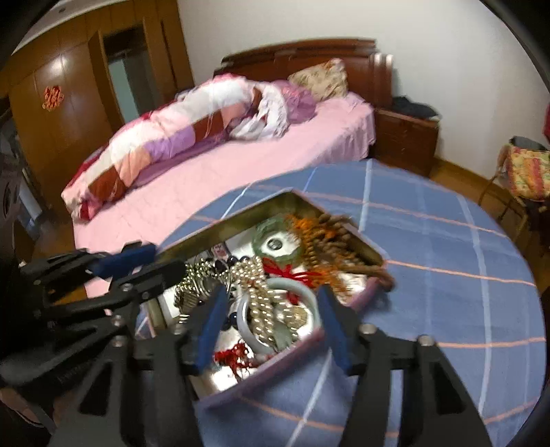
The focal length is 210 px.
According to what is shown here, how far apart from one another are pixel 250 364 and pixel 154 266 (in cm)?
10.8

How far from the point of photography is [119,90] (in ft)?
6.871

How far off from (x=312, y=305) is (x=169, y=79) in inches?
127.45

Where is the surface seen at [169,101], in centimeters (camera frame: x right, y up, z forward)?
(-136.8, 185.1, 225.2)

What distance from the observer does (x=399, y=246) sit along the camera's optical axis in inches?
8.57

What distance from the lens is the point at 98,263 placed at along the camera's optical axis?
11.4 centimetres

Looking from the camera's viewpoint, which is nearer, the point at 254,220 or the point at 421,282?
the point at 421,282

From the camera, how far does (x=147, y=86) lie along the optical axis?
2.033 metres

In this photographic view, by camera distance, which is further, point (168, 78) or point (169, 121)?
point (168, 78)

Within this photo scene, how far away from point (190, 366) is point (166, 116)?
1.010 metres

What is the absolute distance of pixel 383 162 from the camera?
4.809ft

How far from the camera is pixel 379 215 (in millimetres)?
254

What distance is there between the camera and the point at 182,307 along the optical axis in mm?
192

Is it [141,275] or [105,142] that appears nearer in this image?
[141,275]

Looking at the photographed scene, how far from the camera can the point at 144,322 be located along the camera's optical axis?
0.187 m

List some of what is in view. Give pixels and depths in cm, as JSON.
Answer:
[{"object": "jewelry box", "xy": [220, 223], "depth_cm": 22.0}, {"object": "counter", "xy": [447, 240], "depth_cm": 20.4}]

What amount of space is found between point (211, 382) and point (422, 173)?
181.1 centimetres

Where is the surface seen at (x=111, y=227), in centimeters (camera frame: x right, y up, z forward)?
(-56.7, 2.9, 60.6)
